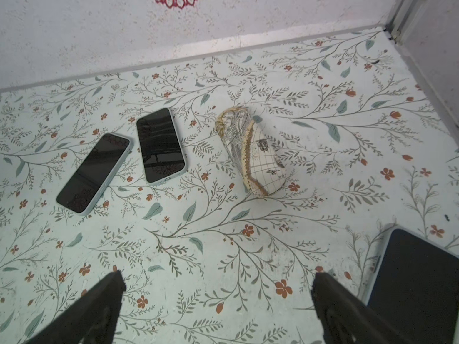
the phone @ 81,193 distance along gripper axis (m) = 0.23
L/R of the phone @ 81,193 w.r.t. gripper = left
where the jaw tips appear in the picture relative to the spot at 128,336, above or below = above
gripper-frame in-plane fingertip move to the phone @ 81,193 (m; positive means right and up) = -0.24, -0.09
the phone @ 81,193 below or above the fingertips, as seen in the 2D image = above
